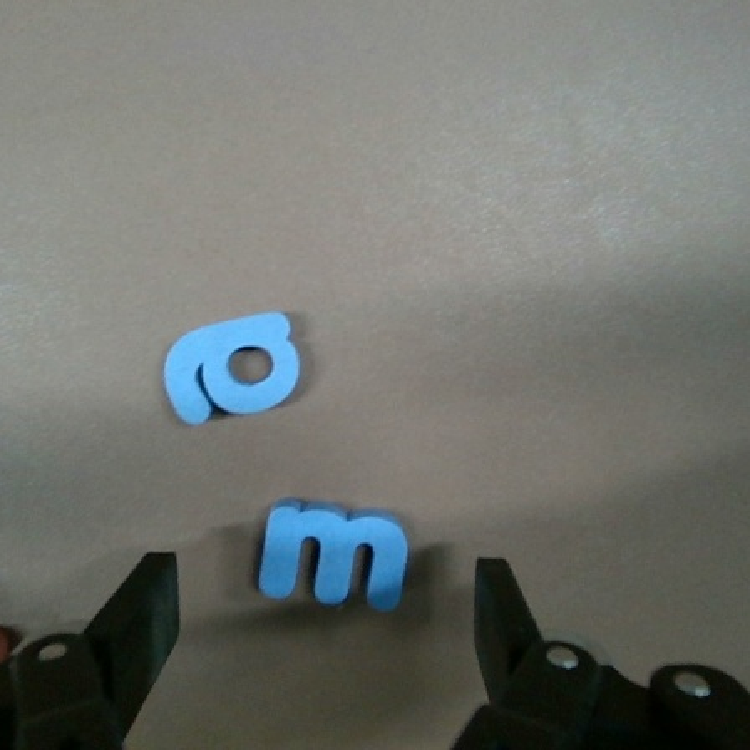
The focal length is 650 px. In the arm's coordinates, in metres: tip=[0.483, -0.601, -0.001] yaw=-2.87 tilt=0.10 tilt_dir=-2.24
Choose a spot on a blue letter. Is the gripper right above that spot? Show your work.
Blue letter: pixel (340, 533)
Where the gripper would land: (326, 599)
Gap right in the picture: about 0.005 m
Gap up in the picture: about 0.016 m
Picture right, in the arm's axes = (cos(yaw), sin(yaw)) = (cos(-2.87), sin(-2.87)) = (-0.963, -0.268)
Picture up, in the arm's axes = (-sin(yaw), cos(yaw)) = (0.268, -0.963)
Move = gap right * picture right + gap up * picture up = 0.005 * (-0.963, -0.268) + 0.016 * (0.268, -0.963) = (-0.001, -0.017) m
New position = tip + move = (0.483, -0.601) + (-0.001, -0.017) = (0.482, -0.618) m
Length of the move = sqrt((-0.001)^2 + (-0.017)^2) = 0.017 m
Lined up (within 0.02 m)? 0.017 < 0.02, so yes
